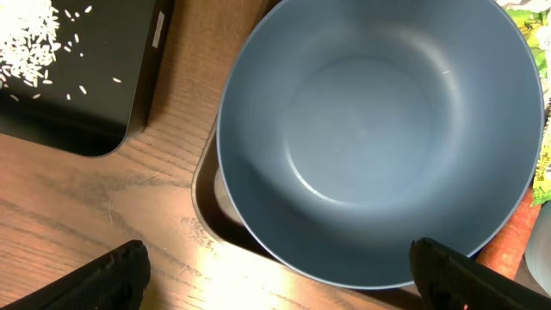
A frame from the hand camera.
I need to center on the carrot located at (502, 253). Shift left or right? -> right
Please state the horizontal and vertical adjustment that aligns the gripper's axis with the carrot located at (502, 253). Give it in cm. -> right 17.6 cm, down 9.1 cm
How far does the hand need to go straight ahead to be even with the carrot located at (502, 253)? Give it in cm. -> 9.0 cm
